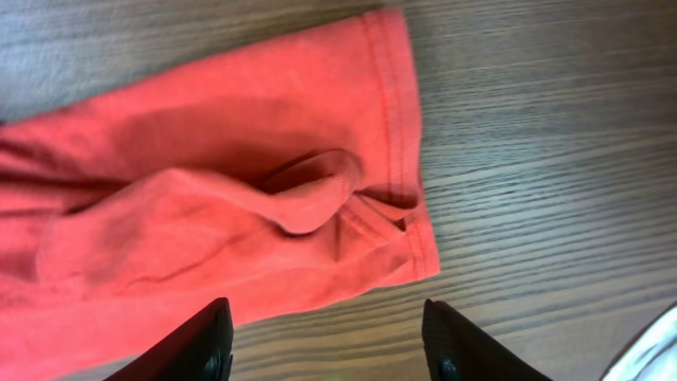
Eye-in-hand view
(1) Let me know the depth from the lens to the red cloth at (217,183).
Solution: 154 mm
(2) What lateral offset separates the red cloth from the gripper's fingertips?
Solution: left by 53 mm
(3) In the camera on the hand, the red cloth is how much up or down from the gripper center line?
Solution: up by 10 mm
